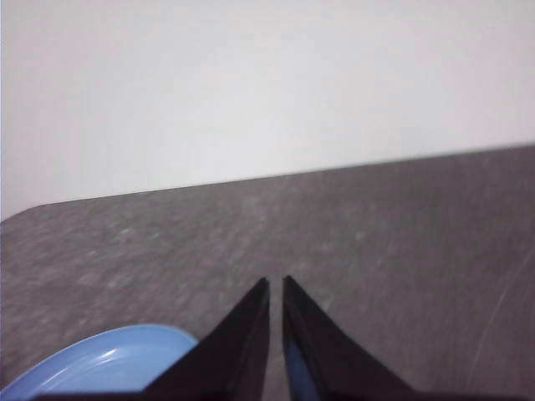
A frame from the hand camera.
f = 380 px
**Question:** Along the approach vector, what's the offset from the TCP to the blue plate at (119, 359)?
a. 167 mm b. 345 mm
**Answer:** a.

**Question:** Tell me the horizontal and vertical moves to align the end effector with the blue plate at (119, 359).
a. left 142 mm; down 191 mm b. right 142 mm; up 191 mm c. right 142 mm; down 191 mm d. left 142 mm; up 191 mm
**Answer:** a.

